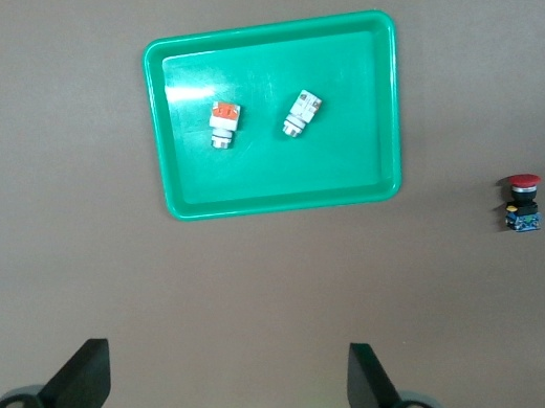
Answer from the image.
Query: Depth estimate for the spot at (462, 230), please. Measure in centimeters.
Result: 62.5 cm.
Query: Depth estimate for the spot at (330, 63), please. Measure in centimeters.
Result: 56.8 cm.
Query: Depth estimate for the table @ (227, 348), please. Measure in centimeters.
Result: 66.6 cm.
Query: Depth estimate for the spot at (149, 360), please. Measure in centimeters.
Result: 67.0 cm.
